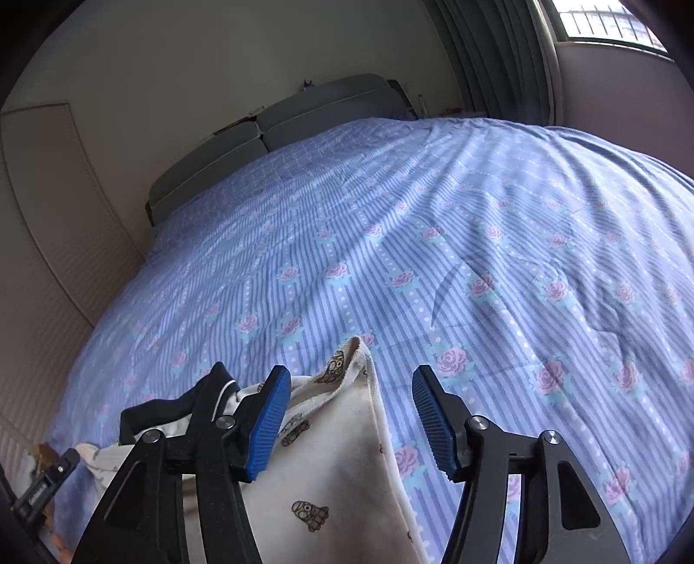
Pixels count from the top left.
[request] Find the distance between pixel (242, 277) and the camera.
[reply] 32.3 centimetres
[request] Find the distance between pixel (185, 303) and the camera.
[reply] 35.7 centimetres
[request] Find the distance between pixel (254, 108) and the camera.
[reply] 140.8 centimetres
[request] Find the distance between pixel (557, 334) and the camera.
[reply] 13.7 centimetres
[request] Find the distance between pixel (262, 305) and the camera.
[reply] 26.2 centimetres
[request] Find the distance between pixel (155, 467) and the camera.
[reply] 4.7 centimetres
